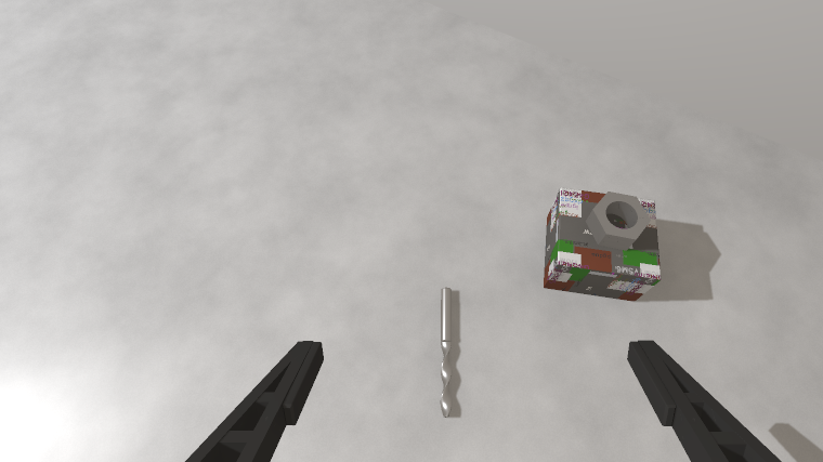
lateral move to align with the drill bit (centimetres; count left as positive):
1.2
required lateral move for the nut:
right
closer to gripper tips (the box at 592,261, the surface at 813,316):
box
offset to the surface at 211,53, gripper frame (centimetres; count left and up and forward as positive):
24.6, 6.6, 36.2
end effector to the nut axial (centimetres):
18.6
